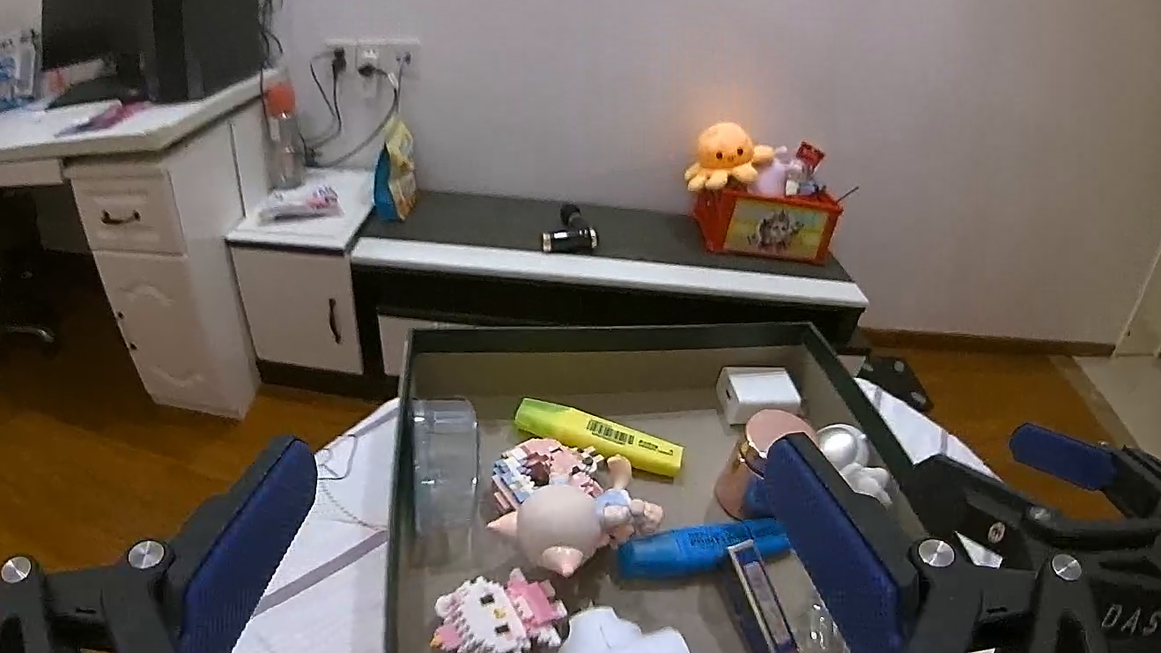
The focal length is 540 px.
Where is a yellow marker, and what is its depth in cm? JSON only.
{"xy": [598, 429], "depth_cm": 30.6}
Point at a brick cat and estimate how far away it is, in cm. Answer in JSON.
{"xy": [497, 614], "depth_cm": 19.6}
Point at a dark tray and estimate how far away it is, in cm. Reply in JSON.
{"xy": [395, 583], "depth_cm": 18.8}
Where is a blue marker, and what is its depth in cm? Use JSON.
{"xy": [699, 548], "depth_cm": 23.9}
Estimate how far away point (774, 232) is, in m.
1.177
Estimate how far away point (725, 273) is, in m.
1.134
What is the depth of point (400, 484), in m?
0.233
